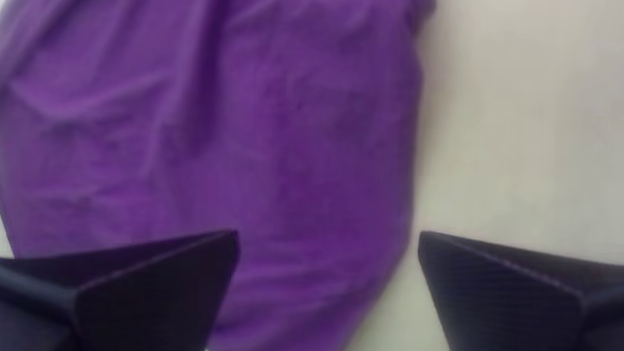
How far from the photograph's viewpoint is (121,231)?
27.0 centimetres

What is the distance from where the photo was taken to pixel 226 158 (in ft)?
0.681

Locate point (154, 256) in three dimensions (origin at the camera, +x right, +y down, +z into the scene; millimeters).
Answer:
(-33, 18, 70)

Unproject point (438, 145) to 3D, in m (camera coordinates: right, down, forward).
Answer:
(0.063, -0.015, 0.171)

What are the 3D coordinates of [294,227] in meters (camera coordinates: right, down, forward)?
(-0.010, 0.029, 0.201)

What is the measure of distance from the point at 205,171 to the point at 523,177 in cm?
18.3

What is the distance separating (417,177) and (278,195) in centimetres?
7.5

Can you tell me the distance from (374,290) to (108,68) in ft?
0.797

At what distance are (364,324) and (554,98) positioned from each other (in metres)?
0.172

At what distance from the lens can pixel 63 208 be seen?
0.299 metres

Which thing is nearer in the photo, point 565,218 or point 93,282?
point 93,282

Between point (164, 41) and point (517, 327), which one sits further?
point (164, 41)

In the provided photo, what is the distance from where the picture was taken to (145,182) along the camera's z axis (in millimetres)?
245

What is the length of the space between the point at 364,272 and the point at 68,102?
0.279m

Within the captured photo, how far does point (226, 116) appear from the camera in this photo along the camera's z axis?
0.200 metres

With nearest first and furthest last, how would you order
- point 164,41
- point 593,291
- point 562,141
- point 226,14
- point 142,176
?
point 593,291 < point 562,141 < point 226,14 < point 164,41 < point 142,176

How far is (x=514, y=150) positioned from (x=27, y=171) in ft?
1.493

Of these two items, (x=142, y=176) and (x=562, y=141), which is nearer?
(x=562, y=141)

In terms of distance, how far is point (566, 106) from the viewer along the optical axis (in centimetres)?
14.2

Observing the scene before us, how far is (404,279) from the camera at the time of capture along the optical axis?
196 mm

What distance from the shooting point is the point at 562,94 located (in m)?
0.141

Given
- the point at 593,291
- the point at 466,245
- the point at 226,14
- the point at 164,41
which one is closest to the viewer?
the point at 593,291

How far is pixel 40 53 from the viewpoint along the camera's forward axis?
262mm
